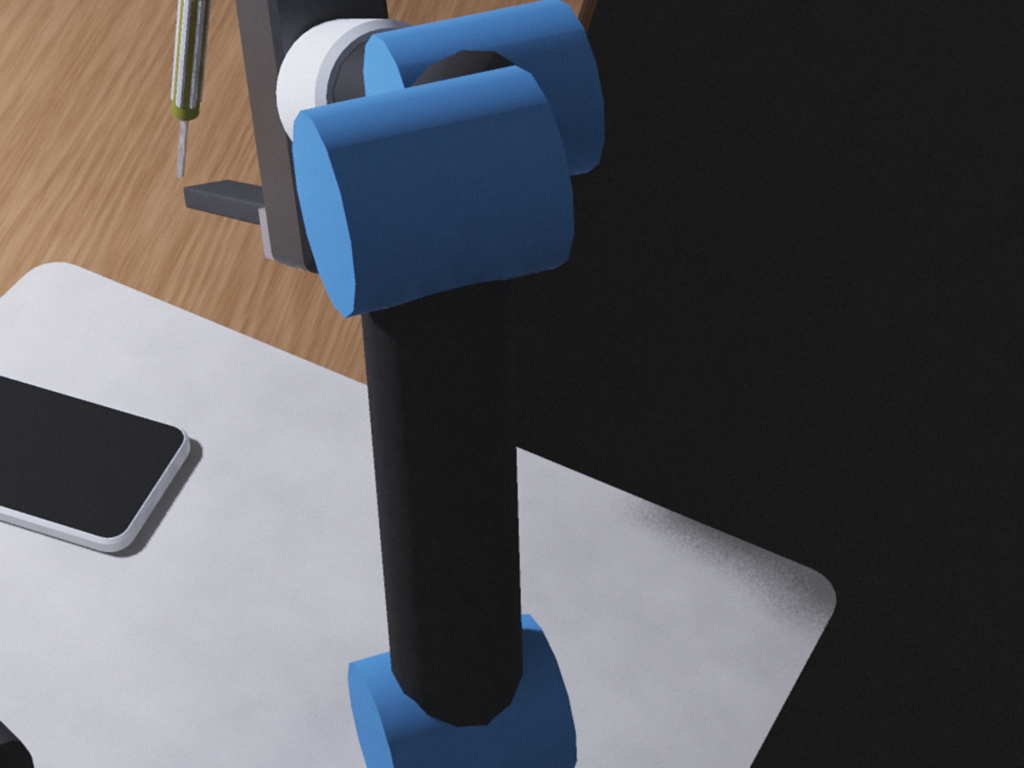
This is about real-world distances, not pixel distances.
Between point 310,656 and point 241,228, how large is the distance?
0.261 metres

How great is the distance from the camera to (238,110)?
3.462 ft

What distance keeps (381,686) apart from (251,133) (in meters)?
0.469

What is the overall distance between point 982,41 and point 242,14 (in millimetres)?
1628

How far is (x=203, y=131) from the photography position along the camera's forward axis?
1.043 meters

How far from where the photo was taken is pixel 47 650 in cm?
81.2

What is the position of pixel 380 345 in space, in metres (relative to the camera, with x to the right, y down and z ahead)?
(-0.036, -0.010, 0.554)

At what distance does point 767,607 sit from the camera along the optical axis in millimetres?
837

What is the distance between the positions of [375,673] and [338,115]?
0.203 meters

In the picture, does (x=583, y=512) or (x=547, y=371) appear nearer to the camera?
(x=583, y=512)

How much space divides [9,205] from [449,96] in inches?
20.70

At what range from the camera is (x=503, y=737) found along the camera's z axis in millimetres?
641

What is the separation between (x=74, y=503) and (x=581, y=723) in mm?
233

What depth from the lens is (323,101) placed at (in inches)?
27.02

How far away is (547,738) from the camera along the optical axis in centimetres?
64.5

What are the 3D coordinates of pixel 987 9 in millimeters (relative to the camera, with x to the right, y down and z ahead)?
(527, -415, 2273)

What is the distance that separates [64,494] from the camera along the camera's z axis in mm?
858

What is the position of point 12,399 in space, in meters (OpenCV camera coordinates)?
(-0.218, 0.007, 0.895)

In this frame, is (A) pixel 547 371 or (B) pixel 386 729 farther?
(A) pixel 547 371

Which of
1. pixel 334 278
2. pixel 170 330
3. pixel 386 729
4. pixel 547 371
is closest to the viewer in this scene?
pixel 334 278

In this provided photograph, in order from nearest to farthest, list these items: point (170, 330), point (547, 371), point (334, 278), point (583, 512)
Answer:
point (334, 278), point (583, 512), point (170, 330), point (547, 371)

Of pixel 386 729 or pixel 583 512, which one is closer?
pixel 386 729

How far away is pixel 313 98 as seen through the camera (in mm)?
688
